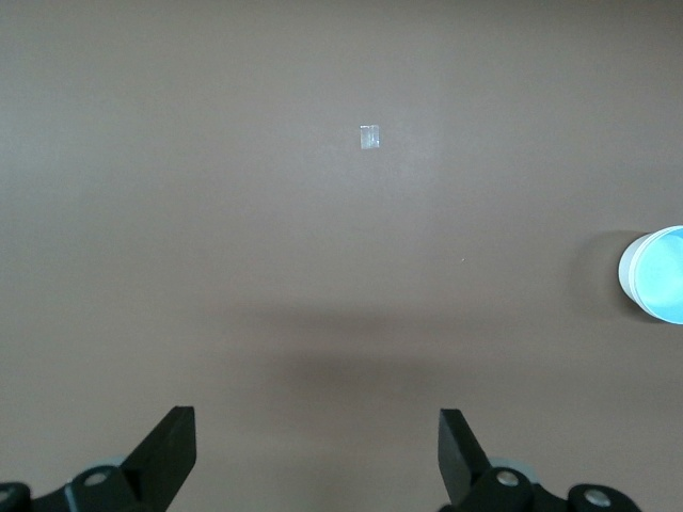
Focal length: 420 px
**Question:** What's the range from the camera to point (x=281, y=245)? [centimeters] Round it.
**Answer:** 57 centimeters

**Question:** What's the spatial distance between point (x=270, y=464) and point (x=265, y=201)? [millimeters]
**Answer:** 385 millimeters

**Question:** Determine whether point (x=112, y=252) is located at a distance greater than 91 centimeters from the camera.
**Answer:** no

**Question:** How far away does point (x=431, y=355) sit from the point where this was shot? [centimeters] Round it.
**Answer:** 57 centimeters

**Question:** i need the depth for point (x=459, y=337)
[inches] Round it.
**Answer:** 22 inches

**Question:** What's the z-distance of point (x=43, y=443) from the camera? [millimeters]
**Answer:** 629 millimeters

